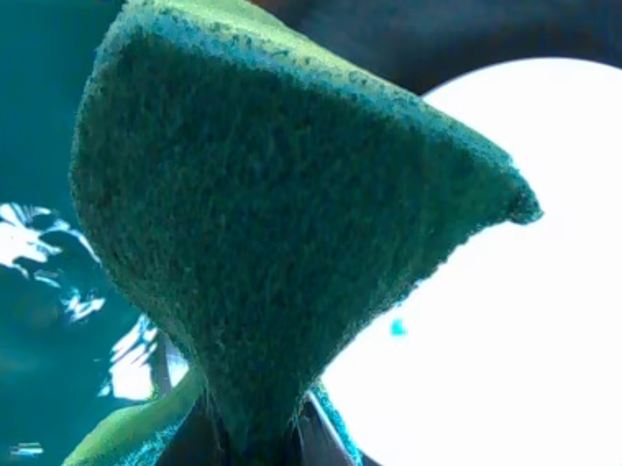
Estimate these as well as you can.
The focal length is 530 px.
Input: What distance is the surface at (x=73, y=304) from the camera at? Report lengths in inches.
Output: 8.1
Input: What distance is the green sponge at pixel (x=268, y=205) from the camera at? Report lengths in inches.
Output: 2.8
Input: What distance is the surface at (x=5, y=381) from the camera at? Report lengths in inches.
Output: 8.1
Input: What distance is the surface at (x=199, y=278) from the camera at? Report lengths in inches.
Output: 2.9
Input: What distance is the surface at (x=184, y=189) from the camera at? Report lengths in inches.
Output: 2.8
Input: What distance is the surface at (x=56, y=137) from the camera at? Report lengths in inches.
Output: 7.5
